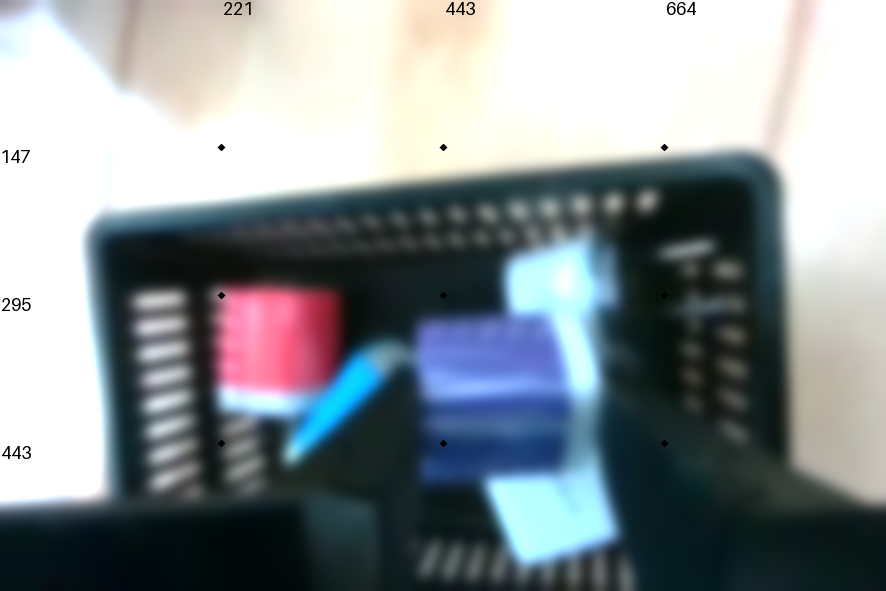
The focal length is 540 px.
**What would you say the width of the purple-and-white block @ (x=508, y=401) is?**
30 mm

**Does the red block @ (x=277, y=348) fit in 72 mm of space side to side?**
yes

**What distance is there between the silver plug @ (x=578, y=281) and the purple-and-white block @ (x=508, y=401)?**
38 mm

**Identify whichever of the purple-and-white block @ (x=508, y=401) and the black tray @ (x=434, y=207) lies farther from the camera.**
the black tray

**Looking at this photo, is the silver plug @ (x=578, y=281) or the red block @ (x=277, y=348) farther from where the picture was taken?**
the red block

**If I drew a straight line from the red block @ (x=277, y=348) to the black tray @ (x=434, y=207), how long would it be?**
62 mm

